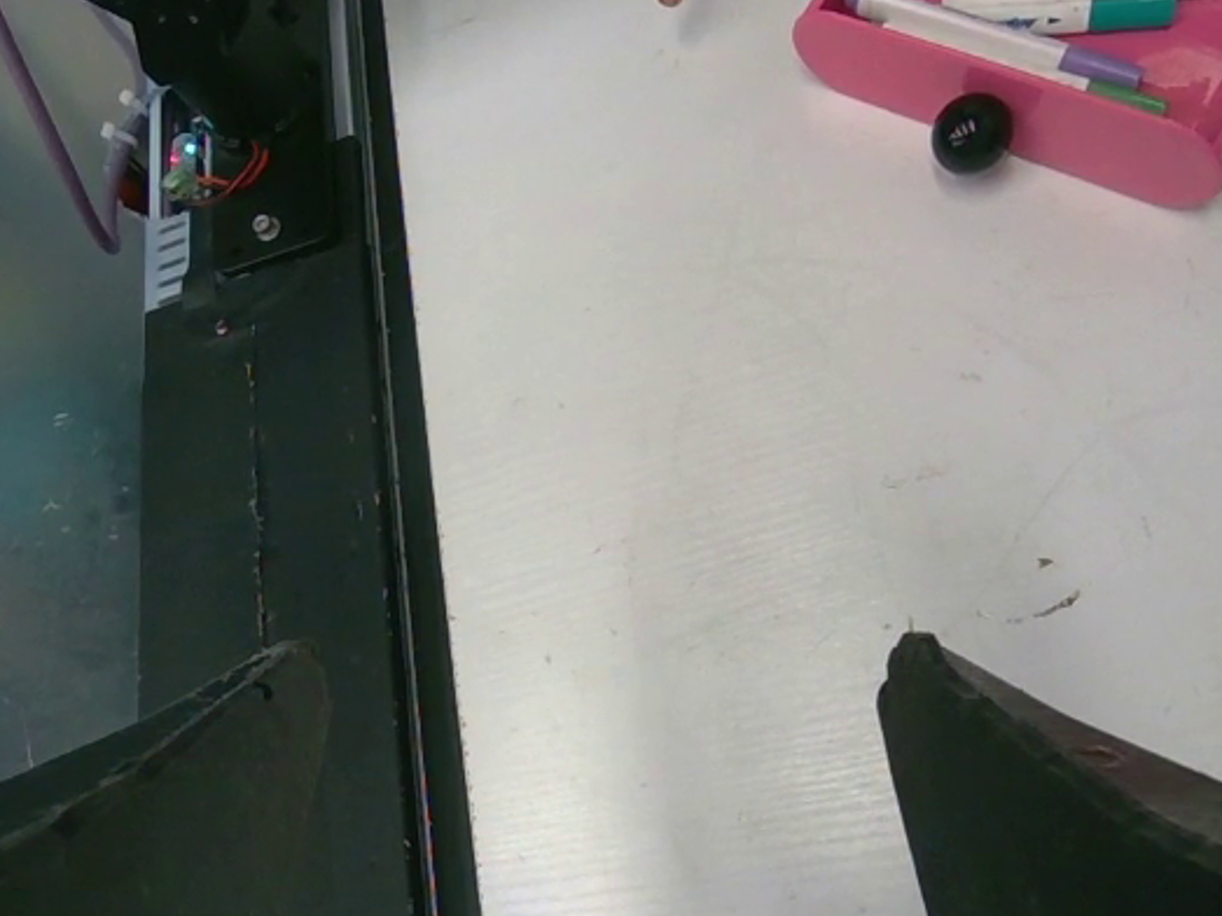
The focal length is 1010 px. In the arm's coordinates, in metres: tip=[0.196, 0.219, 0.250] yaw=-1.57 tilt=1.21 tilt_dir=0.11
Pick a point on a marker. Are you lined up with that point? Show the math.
Marker: pixel (1033, 54)
Spot straight below the gripper: (795, 784)
Error right in the picture ≈ 0.114 m
Error up in the picture ≈ 0.276 m
Picture right, in the arm's axes = (cos(yaw), sin(yaw)) = (cos(-1.57), sin(-1.57)) = (0.001, -1.000)
Picture up, in the arm's axes = (-sin(yaw), cos(yaw)) = (1.000, 0.001)
Move = error right × picture right + error up × picture up = 0.114 × (0.001, -1.000) + 0.276 × (1.000, 0.001) = (0.276, -0.114) m
Goal = tip + move = (0.196, 0.219) + (0.276, -0.114) = (0.472, 0.105) m
Distance to move = √(0.276² + (-0.114)²) = 0.299 m
Lined up (within 0.02 m)? 0.299 ≥ 0.02, so no
